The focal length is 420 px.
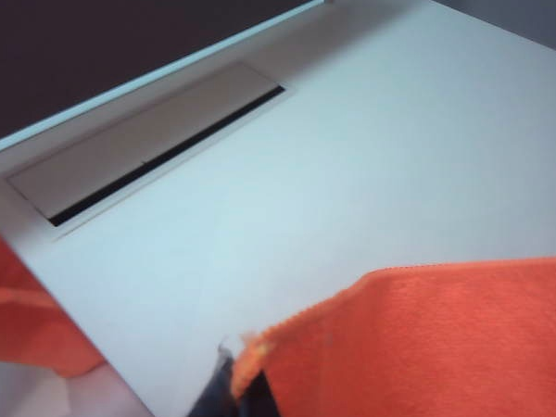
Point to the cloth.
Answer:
[422,347]

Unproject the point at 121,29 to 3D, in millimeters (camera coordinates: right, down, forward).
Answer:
(-185, -213, 504)

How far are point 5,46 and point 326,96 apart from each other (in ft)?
1.319

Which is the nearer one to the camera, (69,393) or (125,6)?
(69,393)

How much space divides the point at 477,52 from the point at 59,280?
776 millimetres

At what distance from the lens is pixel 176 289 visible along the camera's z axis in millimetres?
391

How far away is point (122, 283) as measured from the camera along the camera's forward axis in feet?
1.279

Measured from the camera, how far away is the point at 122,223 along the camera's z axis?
43.3 centimetres

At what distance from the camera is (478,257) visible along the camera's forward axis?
1.492 ft

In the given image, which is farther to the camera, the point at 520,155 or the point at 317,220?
the point at 520,155

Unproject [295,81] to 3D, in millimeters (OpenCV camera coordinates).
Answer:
(26, -196, 646)

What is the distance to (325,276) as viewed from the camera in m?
0.418

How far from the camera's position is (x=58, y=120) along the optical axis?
51.5 centimetres

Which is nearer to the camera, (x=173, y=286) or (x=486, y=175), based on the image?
(x=173, y=286)

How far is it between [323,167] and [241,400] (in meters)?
0.455

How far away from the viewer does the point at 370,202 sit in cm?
49.2

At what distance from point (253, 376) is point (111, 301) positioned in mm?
326

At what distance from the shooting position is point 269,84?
0.631m
